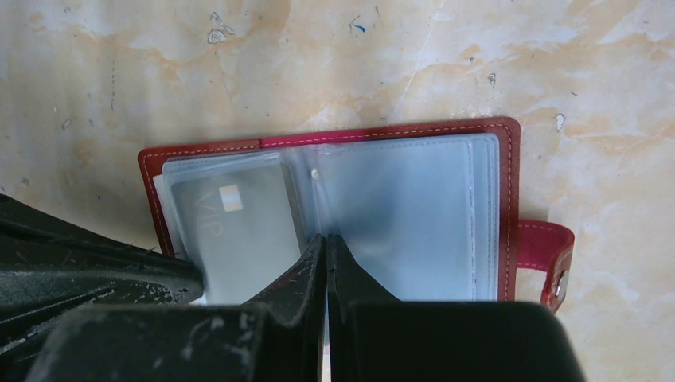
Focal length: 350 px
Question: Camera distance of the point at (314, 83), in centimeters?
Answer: 13.8 cm

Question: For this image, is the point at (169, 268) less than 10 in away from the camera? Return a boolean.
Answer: true

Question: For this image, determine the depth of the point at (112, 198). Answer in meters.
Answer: 0.166 m

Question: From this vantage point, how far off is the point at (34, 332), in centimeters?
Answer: 11.7 cm

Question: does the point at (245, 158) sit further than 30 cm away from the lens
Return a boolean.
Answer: false

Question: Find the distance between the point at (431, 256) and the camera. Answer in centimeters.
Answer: 14.3 cm

